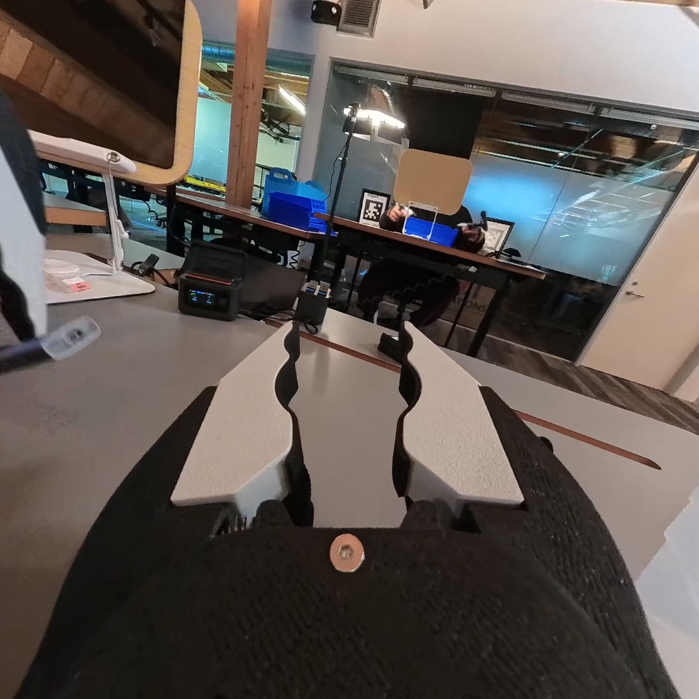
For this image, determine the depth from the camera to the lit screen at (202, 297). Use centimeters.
around 39.0 cm
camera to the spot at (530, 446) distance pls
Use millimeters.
around 73 mm
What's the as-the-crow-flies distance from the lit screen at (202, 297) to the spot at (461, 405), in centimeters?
around 38.9 cm
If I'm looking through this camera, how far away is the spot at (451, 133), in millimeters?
around 1259 mm
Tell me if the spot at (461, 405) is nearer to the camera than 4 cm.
no
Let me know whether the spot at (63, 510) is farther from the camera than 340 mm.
no
